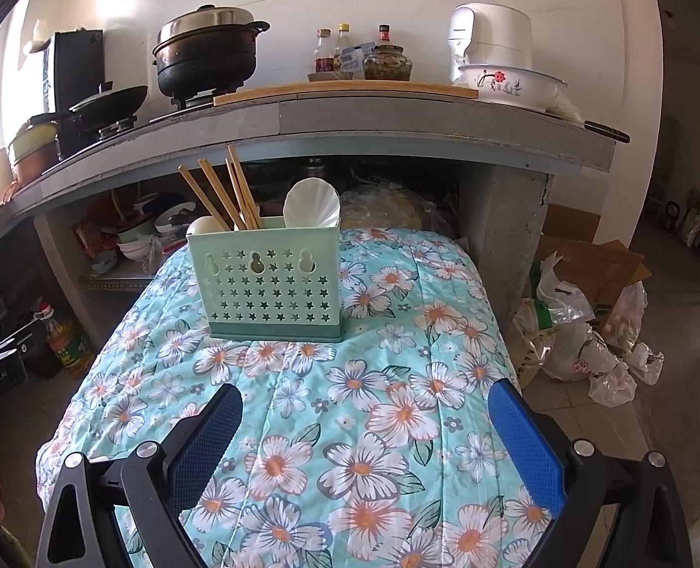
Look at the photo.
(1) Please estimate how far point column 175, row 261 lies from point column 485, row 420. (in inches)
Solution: About 24 in.
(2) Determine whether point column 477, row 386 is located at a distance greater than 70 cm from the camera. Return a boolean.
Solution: False
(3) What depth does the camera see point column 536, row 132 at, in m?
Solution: Point column 536, row 132 sits about 0.40 m away.
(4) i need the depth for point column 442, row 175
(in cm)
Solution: That's 91 cm.
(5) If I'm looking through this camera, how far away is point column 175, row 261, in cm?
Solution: Depth: 56 cm.
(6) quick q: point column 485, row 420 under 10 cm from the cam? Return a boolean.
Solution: False
